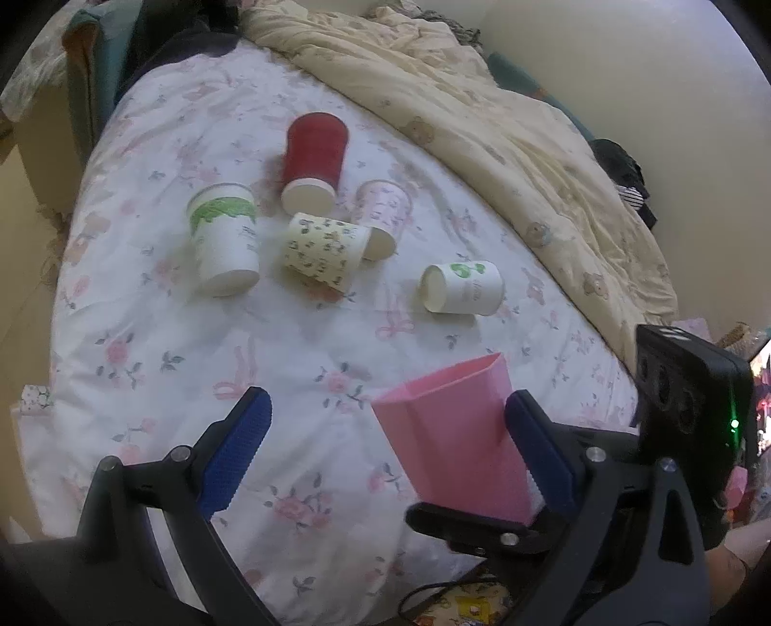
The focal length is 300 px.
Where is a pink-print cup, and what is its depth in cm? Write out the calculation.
Position in the image: (384, 205)
Opposite edges: (353, 217), (405, 223)
Size in pixels = √((405 − 353)² + (223 − 217)²) = 52 px
Real size ≈ 5.6 cm
Depth = focal length × real size ÷ size in pixels = 300 × 5.6 ÷ 52 = 32.3 cm
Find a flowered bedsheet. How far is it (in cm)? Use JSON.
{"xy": [151, 359], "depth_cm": 18.2}
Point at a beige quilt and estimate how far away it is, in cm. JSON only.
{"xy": [510, 144], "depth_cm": 58.4}
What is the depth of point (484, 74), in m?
0.946
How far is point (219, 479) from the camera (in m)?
0.066
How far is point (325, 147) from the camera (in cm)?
30.7
